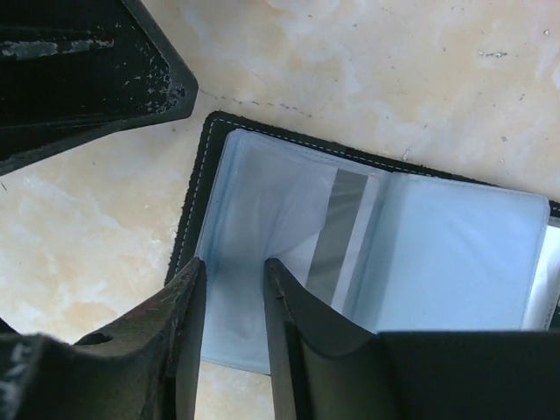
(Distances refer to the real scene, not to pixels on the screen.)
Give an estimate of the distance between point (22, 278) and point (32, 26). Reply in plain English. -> Point (22, 278) and point (32, 26) are 12.9 cm apart.
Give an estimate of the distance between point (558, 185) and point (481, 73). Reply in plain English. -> Point (558, 185) and point (481, 73) are 5.7 cm apart.
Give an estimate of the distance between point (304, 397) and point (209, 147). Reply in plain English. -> Point (304, 397) and point (209, 147) are 10.9 cm apart.
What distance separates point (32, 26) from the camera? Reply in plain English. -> By my estimate, point (32, 26) is 7.2 cm from the camera.
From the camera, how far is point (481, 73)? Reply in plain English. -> From where the picture was taken, point (481, 73) is about 15.9 cm away.
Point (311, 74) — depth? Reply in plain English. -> In this image, the depth of point (311, 74) is roughly 15.6 cm.
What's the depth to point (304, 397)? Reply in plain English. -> The scene depth at point (304, 397) is 6.2 cm.
